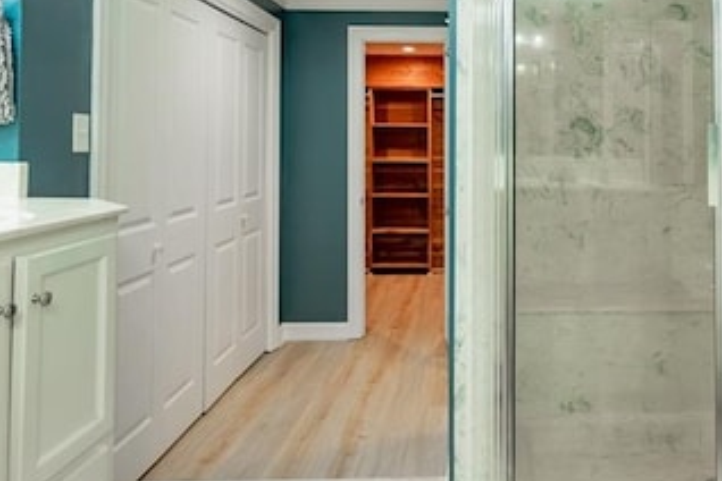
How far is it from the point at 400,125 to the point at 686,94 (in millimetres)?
5443

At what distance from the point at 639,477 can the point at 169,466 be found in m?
1.70

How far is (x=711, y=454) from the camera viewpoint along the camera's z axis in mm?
1806

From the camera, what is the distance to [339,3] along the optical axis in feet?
14.4

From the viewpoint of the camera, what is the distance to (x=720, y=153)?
4.57ft

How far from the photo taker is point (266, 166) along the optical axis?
4304 mm

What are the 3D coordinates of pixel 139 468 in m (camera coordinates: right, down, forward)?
(-0.82, 0.85, 2.63)

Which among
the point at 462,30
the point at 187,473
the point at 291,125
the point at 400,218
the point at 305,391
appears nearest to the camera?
the point at 462,30

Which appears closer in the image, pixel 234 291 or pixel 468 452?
pixel 468 452

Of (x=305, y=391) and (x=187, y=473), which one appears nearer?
(x=187, y=473)

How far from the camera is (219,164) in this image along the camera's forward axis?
3.50 metres

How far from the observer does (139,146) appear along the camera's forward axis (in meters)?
2.66

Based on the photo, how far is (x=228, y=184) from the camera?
365cm

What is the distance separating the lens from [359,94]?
4.47 metres

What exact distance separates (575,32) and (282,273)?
2.81 meters

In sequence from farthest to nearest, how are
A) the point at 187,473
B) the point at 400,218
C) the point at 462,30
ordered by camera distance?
the point at 400,218 > the point at 187,473 > the point at 462,30

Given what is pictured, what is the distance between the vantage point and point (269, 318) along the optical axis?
4338mm

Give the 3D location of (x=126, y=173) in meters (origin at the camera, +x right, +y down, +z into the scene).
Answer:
(-0.87, -0.25, 2.57)

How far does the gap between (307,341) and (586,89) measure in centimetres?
282

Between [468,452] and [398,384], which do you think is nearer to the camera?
[468,452]

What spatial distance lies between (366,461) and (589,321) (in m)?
1.04

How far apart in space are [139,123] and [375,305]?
11.0 feet

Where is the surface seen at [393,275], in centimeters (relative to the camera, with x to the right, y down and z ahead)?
(35, 35, 715)
